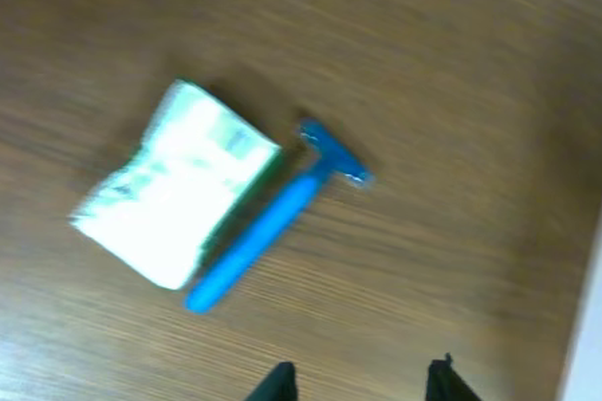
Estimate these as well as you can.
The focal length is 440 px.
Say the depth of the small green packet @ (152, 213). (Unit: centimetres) 19.6 centimetres.
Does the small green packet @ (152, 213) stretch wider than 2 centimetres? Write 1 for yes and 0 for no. 1
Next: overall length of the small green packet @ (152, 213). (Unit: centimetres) 8.4 centimetres.
